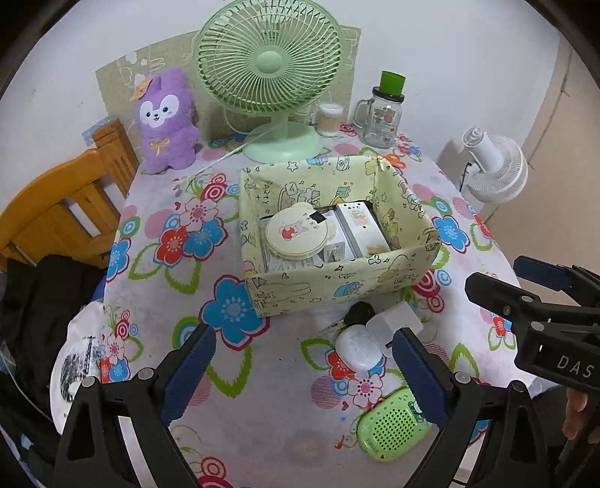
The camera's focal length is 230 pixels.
Operator: I'd like the distance from the camera to point column 243, row 68. Use cm.
Robot: 21.8cm
Operator: So how far away from us is point column 458, row 403 in this picture? Use cm.
Robot: 5.2cm
Operator: depth of point column 318, row 369 relative to point column 473, row 386, how much more
Use cm.
Robot: 17.6cm
Operator: what is distance of point column 143, row 357 to the camera
Use cm.
Robot: 22.2cm
Operator: Please report the distance between the lens and point column 281, row 107. Use cm.
Robot: 30.9cm
Operator: Find the depth of point column 234, row 449. Use cm.
Robot: 17.9cm
Operator: What's the distance between point column 243, row 68 and point column 473, row 386? Use cm.
Robot: 37.0cm
